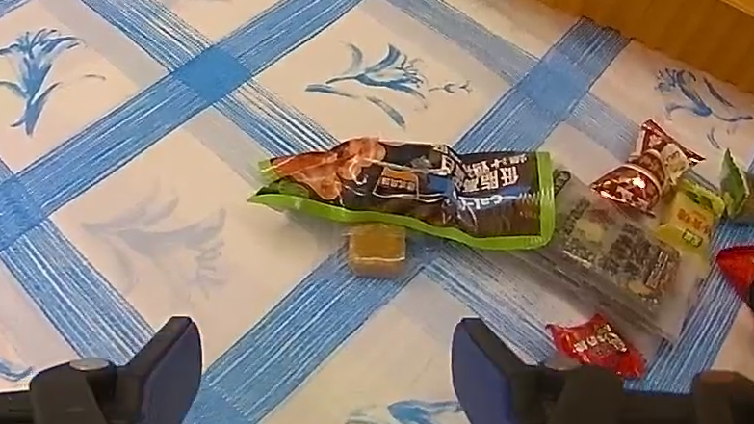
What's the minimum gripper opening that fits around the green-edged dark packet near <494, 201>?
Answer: 31 mm
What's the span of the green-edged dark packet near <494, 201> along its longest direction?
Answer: 106 mm
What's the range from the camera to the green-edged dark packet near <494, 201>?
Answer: 259 mm
